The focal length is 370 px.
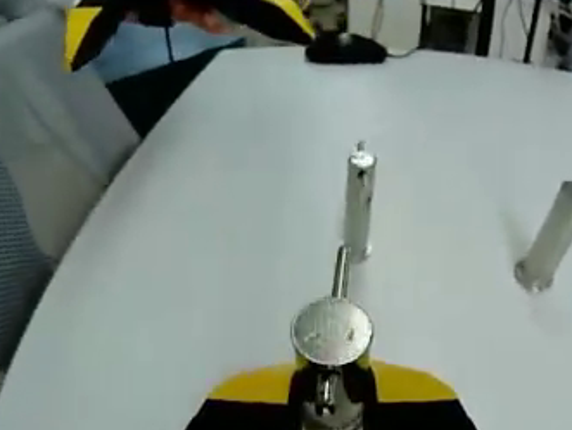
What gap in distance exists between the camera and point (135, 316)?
0.593 ft

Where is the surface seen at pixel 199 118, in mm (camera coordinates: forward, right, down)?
(348, -87, -95)

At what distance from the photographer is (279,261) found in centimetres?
20.5

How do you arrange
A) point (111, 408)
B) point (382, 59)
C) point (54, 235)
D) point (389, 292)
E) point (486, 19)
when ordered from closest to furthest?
point (111, 408), point (389, 292), point (54, 235), point (382, 59), point (486, 19)

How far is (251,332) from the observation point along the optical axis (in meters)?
0.17

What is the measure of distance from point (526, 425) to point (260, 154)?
258 mm

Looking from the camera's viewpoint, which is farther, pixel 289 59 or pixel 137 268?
pixel 289 59

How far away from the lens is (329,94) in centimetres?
37.2

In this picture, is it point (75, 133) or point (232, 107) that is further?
point (232, 107)

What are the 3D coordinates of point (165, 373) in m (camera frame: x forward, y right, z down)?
(0.156, -0.059, 0.075)

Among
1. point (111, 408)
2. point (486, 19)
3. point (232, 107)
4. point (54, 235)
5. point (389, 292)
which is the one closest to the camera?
point (111, 408)

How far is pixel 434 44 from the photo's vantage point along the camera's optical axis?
7.145 feet

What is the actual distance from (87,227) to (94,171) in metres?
0.06

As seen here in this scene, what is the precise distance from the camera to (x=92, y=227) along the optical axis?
23.6 cm

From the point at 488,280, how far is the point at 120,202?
253mm

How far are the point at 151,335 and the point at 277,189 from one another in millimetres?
132

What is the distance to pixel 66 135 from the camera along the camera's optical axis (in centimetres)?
25.7

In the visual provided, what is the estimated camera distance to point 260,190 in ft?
0.83

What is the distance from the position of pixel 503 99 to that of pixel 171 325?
1.360 ft

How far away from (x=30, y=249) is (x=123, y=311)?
0.10 m

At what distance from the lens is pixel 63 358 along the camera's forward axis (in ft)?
0.52

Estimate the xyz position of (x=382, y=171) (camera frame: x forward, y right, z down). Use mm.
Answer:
(263, 71, -32)

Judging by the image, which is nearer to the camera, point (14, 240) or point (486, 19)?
point (14, 240)
